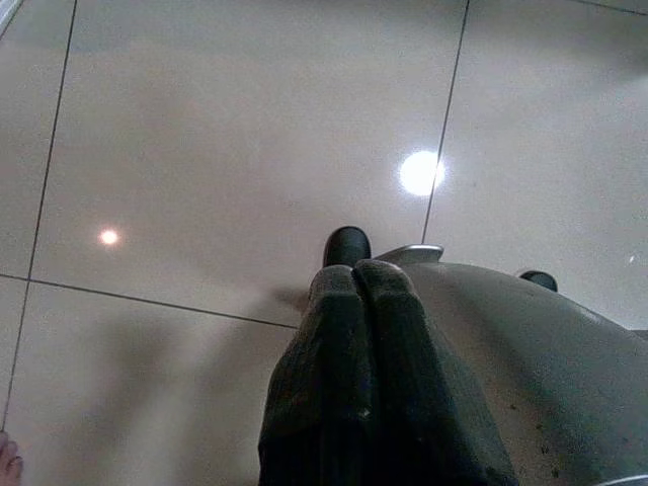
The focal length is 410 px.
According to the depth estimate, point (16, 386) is 61.7 cm from the camera.
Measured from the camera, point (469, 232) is 62.2 cm away.
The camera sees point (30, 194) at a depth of 59.0 cm.
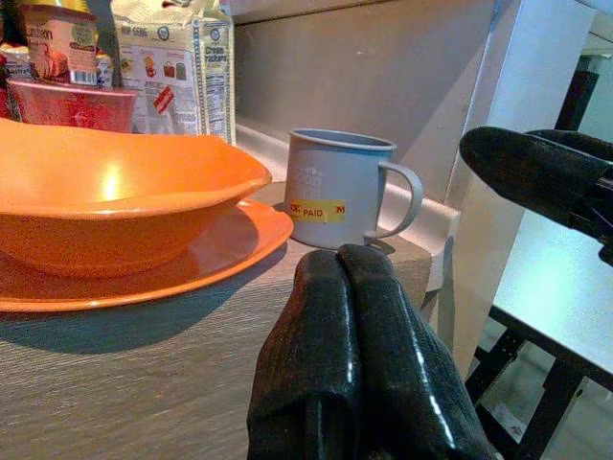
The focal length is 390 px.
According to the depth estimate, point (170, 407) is 22.6 cm from the camera.
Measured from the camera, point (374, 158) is 26.9 cm away.
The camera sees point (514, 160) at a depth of 17.4 cm.
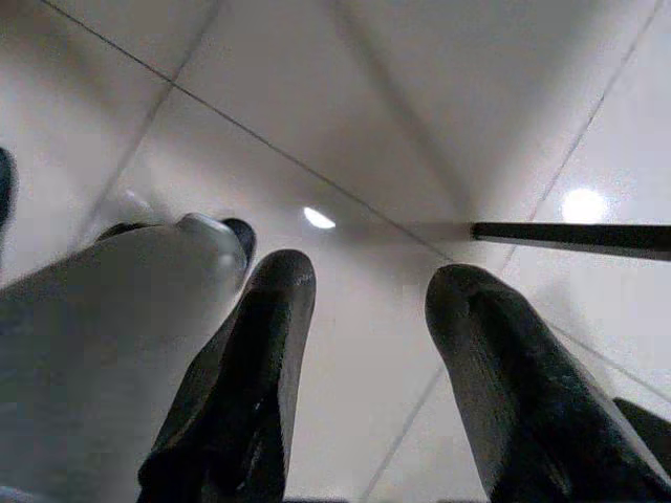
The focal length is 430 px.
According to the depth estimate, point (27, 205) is 53.8 cm from the camera.
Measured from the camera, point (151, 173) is 55.3 cm away.
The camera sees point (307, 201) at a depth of 58.5 cm.
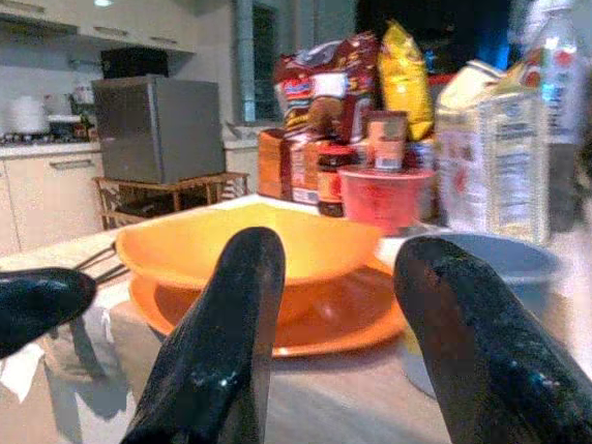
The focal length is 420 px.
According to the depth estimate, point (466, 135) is 46.6 cm from the camera.
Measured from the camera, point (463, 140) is 47.6 cm away.
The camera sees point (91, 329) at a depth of 35.4 cm.
